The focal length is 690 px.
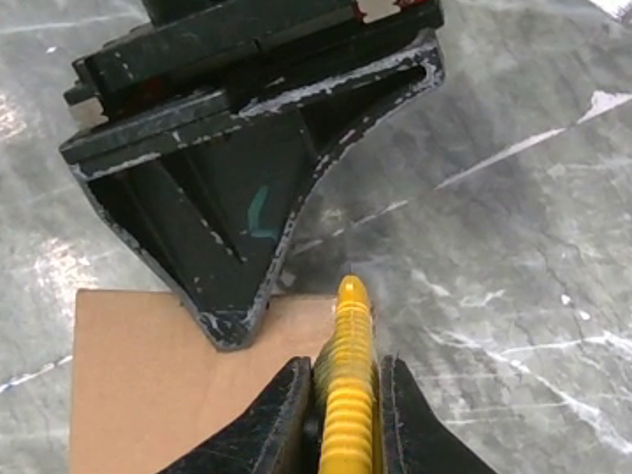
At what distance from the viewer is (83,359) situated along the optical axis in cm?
23.4

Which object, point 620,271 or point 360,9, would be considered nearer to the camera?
point 360,9

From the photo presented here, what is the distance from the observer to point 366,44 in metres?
0.178

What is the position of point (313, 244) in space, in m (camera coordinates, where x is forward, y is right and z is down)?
(0.300, -0.001, 0.004)

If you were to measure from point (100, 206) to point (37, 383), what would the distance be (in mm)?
135

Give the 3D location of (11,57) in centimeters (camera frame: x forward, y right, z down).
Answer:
(31.4, -13.1, -7.7)

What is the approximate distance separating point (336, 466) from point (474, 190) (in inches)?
8.51

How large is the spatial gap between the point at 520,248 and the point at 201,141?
0.170 meters

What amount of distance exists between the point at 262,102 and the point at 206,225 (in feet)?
0.156

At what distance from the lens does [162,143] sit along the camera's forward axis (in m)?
0.180

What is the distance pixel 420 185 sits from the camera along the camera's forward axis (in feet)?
0.991

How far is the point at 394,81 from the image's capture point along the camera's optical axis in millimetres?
175

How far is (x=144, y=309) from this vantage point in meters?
0.236

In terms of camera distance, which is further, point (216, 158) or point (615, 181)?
point (615, 181)

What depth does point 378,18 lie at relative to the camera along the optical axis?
167 mm

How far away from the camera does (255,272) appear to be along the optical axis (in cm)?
21.3

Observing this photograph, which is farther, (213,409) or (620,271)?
(620,271)

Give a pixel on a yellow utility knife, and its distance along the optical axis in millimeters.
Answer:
(351, 381), 132 millimeters

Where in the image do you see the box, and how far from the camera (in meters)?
(146, 399), 0.231 meters
